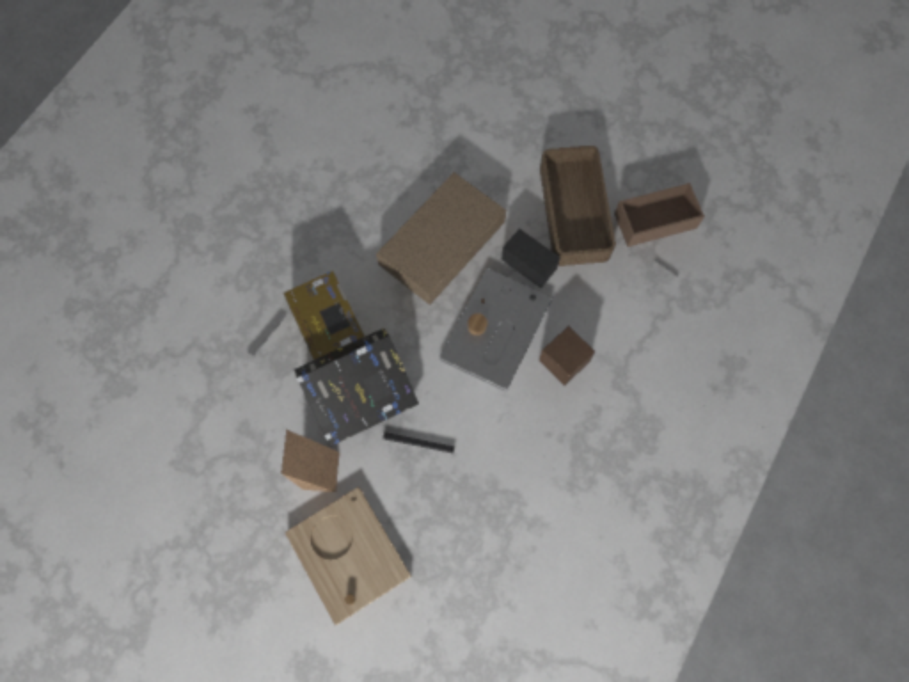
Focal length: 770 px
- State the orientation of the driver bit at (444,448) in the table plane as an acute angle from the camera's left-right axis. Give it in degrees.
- 12 deg
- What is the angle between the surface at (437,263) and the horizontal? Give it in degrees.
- 0 deg
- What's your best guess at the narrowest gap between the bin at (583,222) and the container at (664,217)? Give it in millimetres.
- 13 mm
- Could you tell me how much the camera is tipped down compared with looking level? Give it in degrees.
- 71 deg
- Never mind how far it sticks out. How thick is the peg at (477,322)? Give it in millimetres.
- 22 mm
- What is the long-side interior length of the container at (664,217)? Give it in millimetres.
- 85 mm
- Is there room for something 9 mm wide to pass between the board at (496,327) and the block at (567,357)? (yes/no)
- yes
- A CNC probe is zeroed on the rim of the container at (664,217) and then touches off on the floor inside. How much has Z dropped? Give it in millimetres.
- 29 mm
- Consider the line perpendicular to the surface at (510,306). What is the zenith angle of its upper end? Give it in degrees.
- 0 deg
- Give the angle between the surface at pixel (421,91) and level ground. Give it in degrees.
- 0 deg
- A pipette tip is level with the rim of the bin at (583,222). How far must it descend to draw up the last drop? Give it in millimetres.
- 27 mm
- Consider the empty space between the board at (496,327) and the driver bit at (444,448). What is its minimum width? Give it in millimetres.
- 82 mm
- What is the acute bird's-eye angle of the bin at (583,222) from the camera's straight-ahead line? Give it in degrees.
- 5 deg
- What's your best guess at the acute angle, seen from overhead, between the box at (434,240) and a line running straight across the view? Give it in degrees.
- 50 deg
